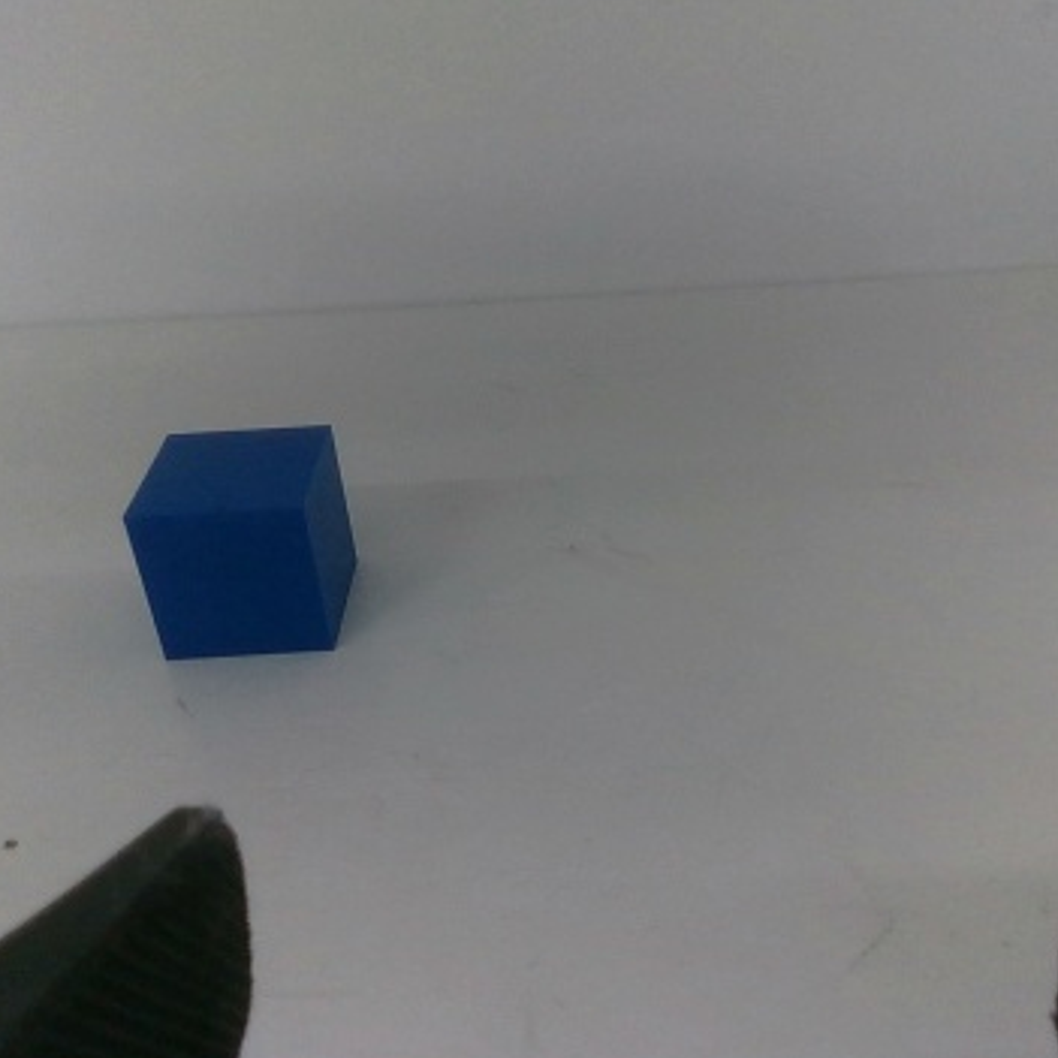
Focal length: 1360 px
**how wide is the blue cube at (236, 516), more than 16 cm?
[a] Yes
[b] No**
[b] No

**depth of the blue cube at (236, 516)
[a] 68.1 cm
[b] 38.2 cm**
[b] 38.2 cm

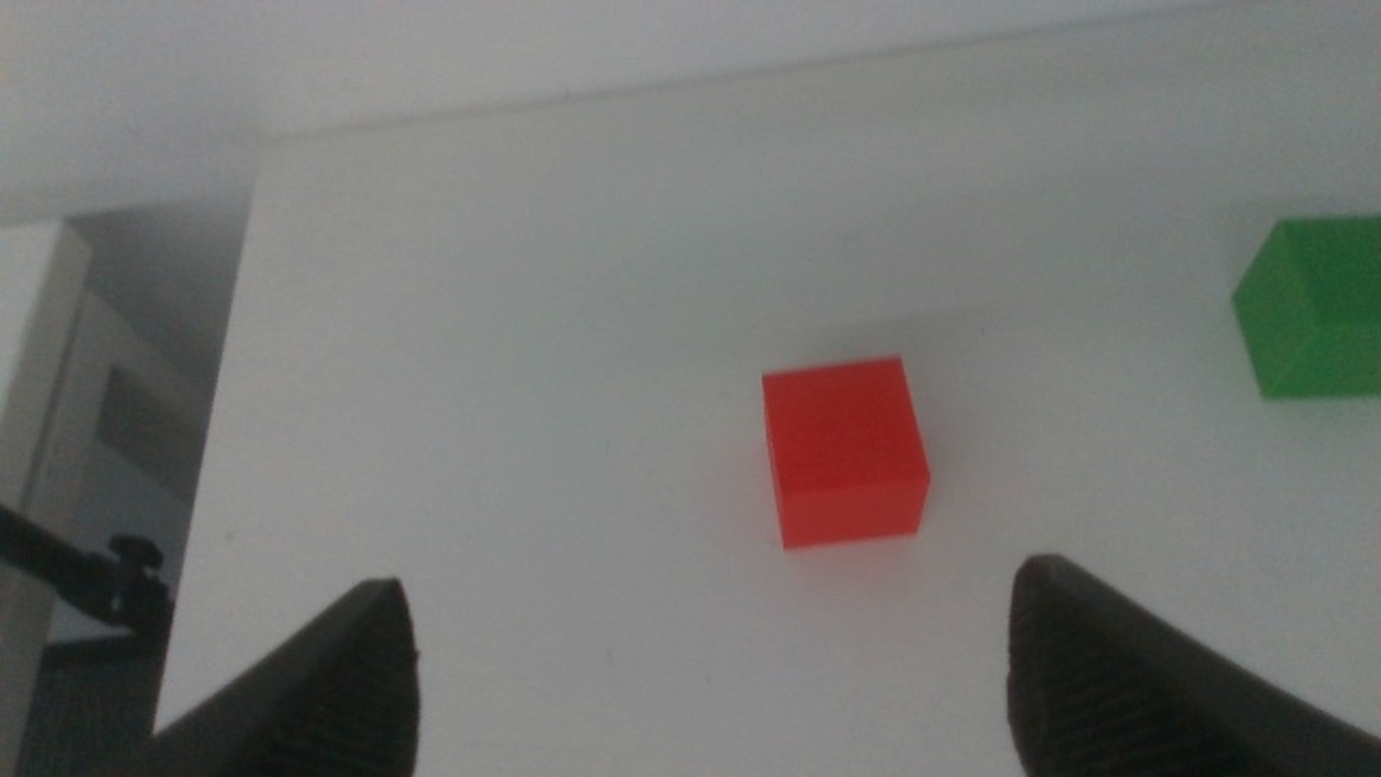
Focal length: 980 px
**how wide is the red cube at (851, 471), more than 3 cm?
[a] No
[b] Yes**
[b] Yes

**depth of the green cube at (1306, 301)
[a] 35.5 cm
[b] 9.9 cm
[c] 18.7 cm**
[a] 35.5 cm

